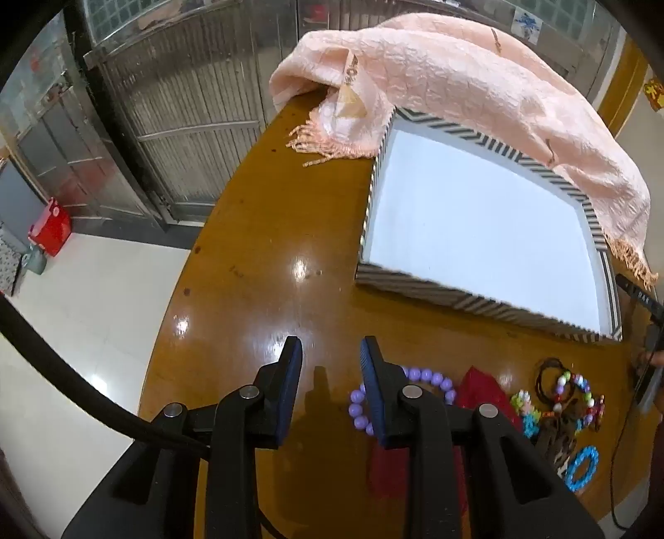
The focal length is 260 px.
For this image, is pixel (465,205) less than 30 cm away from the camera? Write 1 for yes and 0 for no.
1
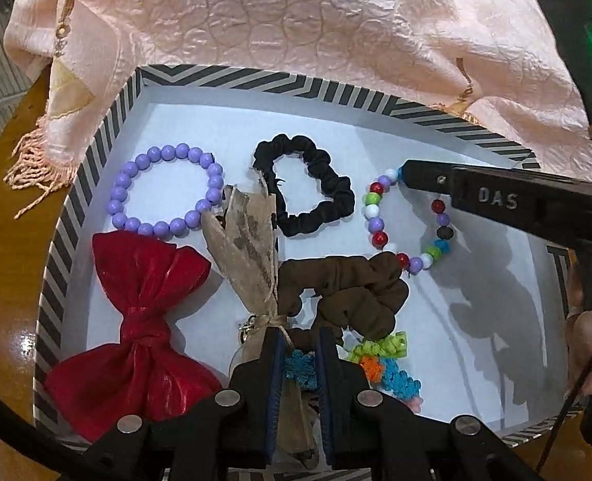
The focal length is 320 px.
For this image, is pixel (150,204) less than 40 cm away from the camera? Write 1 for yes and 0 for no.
1
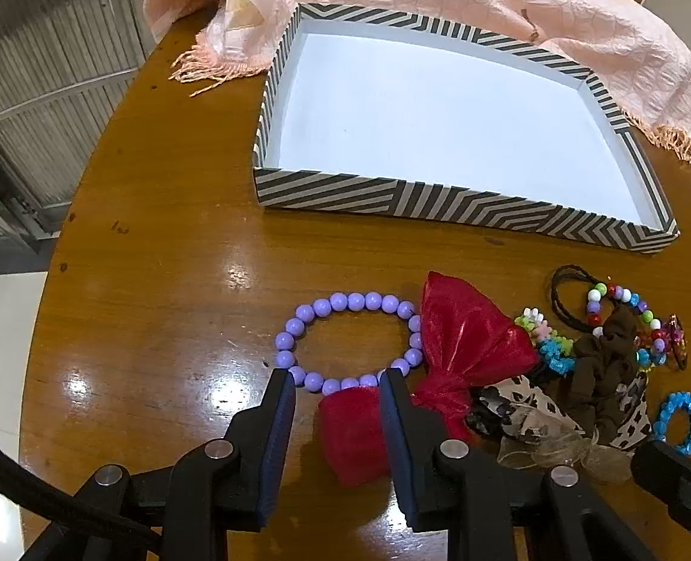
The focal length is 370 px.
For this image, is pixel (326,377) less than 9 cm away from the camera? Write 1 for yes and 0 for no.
0
